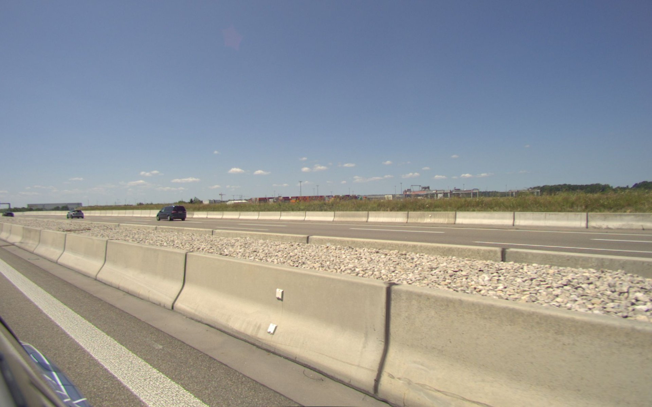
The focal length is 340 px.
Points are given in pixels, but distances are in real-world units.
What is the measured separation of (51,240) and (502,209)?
24.9 metres

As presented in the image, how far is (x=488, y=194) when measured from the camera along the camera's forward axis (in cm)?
2540

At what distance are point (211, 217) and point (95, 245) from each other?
1423 inches

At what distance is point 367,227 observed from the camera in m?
23.6

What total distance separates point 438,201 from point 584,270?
25308mm

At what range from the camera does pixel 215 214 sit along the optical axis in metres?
42.3

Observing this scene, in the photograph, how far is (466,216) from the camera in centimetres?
2239

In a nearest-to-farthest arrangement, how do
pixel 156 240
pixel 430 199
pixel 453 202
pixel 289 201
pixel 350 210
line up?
pixel 156 240 → pixel 453 202 → pixel 430 199 → pixel 350 210 → pixel 289 201

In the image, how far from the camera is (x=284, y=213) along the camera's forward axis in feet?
111

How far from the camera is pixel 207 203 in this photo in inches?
2007

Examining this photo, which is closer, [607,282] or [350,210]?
[607,282]

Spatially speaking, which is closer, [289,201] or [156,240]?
[156,240]

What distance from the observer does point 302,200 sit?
3761cm

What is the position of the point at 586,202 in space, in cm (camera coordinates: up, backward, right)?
(-2, -2071, 1622)

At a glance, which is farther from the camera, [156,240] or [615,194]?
[615,194]

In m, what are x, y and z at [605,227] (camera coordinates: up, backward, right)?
(-1.25, -17.60, 14.78)

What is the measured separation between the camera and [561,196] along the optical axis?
22.2m

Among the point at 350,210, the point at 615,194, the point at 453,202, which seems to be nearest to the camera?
the point at 615,194

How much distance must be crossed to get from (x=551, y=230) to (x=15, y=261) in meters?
23.0

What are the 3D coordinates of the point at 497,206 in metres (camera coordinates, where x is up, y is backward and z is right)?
(-0.29, -24.21, 12.62)

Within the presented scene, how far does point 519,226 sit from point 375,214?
10201 mm

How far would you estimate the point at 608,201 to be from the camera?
66.4 ft

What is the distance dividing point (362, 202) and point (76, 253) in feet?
84.1
